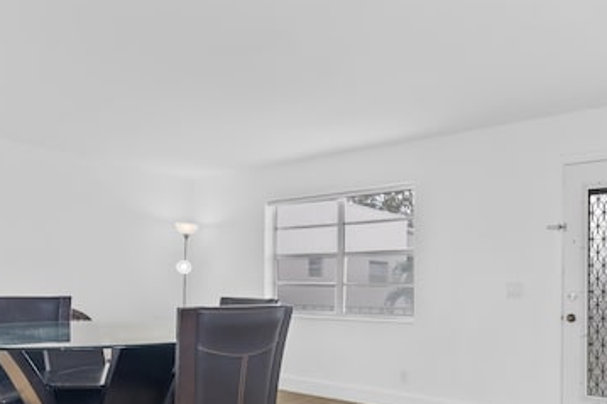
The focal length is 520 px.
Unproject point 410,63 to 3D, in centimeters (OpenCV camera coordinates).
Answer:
(64, -81, 316)

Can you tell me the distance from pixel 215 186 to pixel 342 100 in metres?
3.17

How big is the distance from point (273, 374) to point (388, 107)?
253 cm

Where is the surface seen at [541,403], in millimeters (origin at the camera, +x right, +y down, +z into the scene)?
(1835, 1546, 3733)

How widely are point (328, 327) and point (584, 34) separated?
11.7 feet

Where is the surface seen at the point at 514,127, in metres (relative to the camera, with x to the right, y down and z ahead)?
(1.73, -0.60, 4.20)

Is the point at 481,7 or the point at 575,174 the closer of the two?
the point at 481,7

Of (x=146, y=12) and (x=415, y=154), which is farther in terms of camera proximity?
(x=415, y=154)

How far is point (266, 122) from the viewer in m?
4.42

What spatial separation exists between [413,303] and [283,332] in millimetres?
3006

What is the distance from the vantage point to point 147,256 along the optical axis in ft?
20.7

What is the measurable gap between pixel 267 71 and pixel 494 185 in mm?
2108

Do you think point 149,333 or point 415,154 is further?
point 415,154

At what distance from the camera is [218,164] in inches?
239

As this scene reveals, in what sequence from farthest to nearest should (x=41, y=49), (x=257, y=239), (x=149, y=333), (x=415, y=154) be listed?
1. (x=257, y=239)
2. (x=415, y=154)
3. (x=41, y=49)
4. (x=149, y=333)

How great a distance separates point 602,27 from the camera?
2614 mm

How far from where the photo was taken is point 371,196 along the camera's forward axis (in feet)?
17.2

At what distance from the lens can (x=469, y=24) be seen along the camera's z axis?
105 inches

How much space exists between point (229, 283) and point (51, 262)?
186cm

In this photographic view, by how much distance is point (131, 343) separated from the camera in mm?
1856

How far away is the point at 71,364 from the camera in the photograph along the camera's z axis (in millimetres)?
2912

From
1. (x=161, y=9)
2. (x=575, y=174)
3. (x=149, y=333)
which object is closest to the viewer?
(x=149, y=333)

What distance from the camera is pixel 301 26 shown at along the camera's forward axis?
9.14 feet
